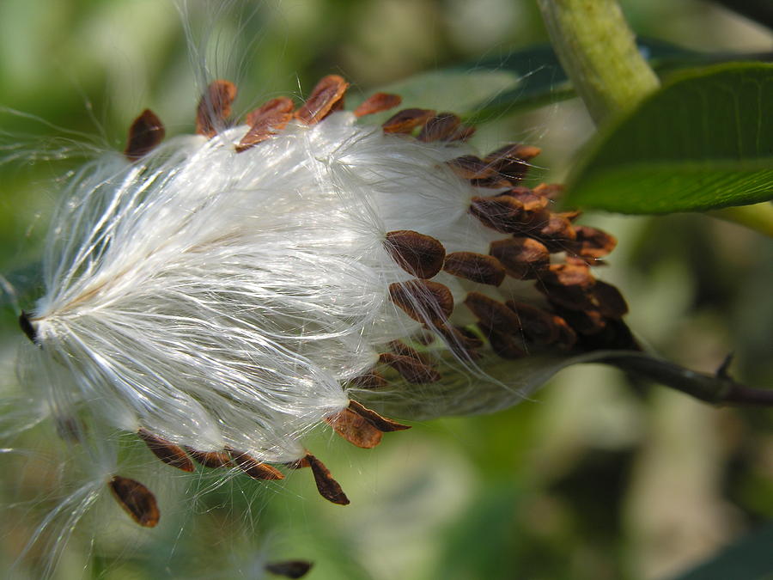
### length the milkweed seed pod please
(Unit: centimetres)
6.3 centimeters end to end.

### What width must the gripper clear to close on the milkweed seed pod? (Unit: centimetres)
roughly 4.3 centimeters

### Estimate the camera's range to the dried seed @ <475, 267>. (Unit: centimetres)
Roughly 11.8 centimeters.

